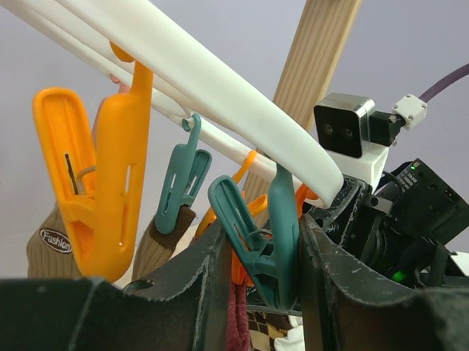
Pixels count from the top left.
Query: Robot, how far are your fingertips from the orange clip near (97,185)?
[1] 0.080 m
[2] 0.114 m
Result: 1
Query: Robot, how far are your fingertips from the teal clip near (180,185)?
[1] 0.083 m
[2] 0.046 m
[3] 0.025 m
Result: 2
